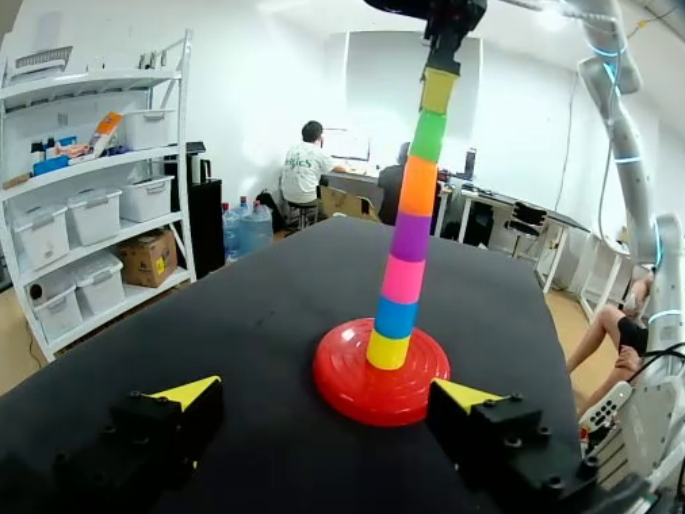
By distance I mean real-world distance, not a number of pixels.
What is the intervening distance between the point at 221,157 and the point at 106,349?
225.0 centimetres

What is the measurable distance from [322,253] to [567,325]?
2.430 m

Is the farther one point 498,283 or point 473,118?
point 473,118

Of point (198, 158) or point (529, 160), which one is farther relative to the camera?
point (529, 160)

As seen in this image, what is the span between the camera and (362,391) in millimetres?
279

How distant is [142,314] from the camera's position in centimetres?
37.2

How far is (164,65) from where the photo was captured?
1118mm

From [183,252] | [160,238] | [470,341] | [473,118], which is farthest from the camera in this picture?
[473,118]

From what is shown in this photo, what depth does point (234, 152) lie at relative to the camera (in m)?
2.293

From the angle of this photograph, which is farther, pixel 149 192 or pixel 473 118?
pixel 473 118

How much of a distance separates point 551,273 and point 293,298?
2.711m

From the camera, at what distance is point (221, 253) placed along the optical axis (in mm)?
1979

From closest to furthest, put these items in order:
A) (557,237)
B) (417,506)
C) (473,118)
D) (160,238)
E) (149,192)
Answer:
(417,506)
(149,192)
(160,238)
(557,237)
(473,118)

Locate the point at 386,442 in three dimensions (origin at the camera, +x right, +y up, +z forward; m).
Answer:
(0.047, -0.185, 0.240)

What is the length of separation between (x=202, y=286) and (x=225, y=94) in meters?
2.215

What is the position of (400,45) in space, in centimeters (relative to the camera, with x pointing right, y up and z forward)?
(71.2, 249.8, 262.7)

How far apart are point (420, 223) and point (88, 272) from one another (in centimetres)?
157.8

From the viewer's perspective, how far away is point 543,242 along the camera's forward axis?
8.205 feet

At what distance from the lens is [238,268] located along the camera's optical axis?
56.7 centimetres

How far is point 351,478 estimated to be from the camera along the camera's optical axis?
200mm

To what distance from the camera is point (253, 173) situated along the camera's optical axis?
101.21 inches

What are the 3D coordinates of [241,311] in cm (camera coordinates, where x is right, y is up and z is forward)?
(-16.0, -8.6, 42.7)

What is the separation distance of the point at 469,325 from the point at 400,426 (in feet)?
0.863
